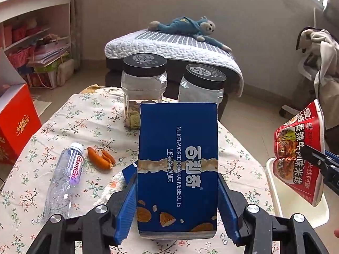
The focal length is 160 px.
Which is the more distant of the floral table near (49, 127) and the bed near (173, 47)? the bed
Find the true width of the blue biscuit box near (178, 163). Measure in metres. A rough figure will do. 0.05 m
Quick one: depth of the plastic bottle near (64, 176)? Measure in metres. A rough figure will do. 0.22 m
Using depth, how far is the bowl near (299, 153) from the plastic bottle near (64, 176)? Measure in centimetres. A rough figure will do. 36 cm
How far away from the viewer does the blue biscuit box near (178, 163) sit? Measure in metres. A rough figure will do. 0.11 m
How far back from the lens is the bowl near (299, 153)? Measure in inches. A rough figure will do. 7 in
